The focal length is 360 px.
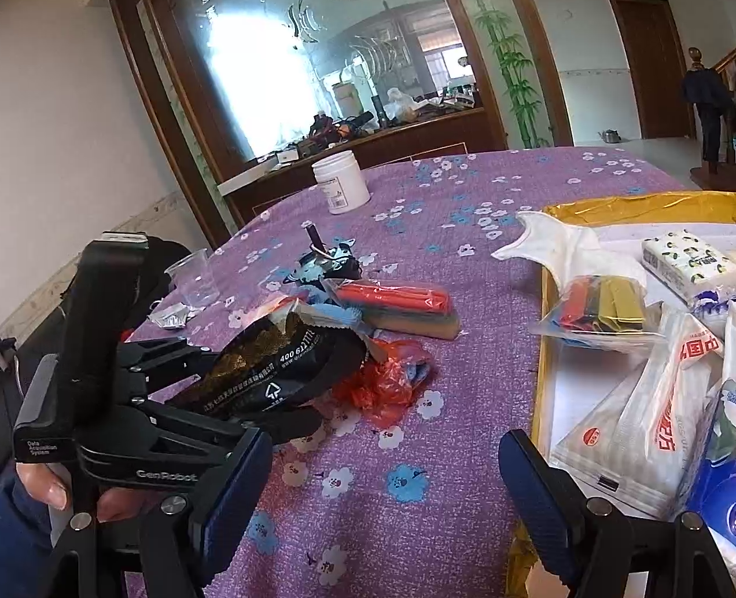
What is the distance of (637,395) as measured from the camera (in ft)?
0.373

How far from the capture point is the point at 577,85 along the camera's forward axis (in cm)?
323.0

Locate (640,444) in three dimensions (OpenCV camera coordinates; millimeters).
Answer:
(108, 55, 101)

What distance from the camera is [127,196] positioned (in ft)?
4.941

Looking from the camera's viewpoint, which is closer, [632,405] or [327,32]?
[632,405]

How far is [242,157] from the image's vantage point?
168.8 centimetres

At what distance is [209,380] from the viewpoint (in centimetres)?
17.8

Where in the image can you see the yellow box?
[540,342]

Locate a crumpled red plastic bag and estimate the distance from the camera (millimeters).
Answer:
(383, 382), 210 millimeters

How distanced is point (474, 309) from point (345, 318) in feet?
0.336

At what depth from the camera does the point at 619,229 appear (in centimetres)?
26.0

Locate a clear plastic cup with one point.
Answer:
(192, 278)

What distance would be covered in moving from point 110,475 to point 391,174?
749 millimetres

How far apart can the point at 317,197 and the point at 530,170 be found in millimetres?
461

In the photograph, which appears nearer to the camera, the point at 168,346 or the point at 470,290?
the point at 168,346

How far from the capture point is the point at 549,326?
0.518 ft

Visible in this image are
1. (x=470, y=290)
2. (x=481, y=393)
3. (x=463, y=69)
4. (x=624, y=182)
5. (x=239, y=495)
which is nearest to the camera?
(x=239, y=495)

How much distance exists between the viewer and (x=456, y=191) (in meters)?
0.557

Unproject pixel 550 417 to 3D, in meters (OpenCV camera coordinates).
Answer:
(0.094, 0.059, 0.158)

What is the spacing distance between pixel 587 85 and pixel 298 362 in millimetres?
4881
